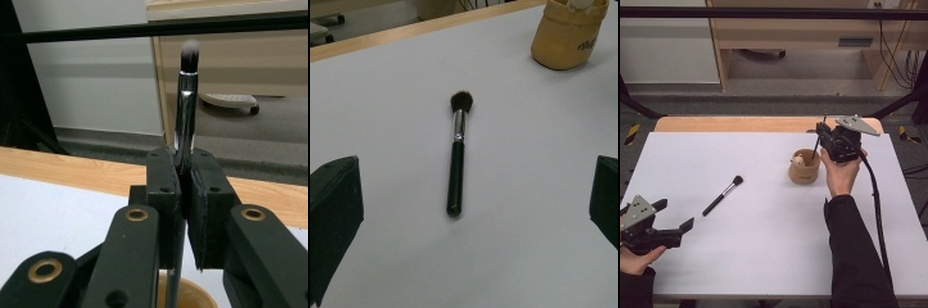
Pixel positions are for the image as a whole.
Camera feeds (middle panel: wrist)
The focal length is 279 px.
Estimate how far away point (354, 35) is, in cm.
183.1
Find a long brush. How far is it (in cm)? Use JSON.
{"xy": [455, 154], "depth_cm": 24.4}
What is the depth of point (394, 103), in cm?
31.5
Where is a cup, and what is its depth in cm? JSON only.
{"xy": [568, 35], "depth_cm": 33.7}
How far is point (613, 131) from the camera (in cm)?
28.5
